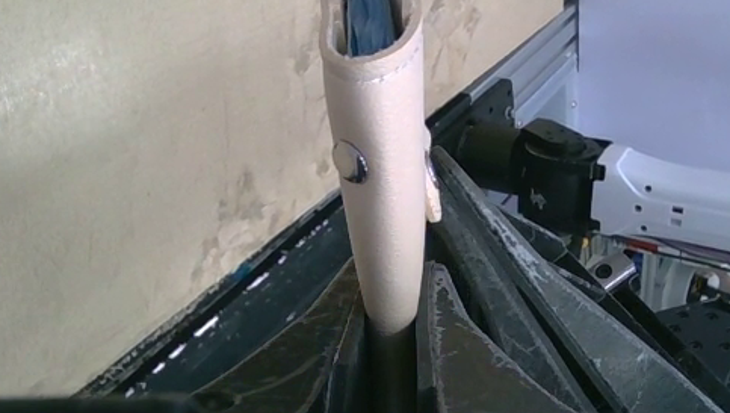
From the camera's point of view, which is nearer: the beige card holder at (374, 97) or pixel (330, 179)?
the beige card holder at (374, 97)

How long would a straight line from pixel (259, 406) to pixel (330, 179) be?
0.423 meters

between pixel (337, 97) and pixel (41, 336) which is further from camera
pixel (41, 336)

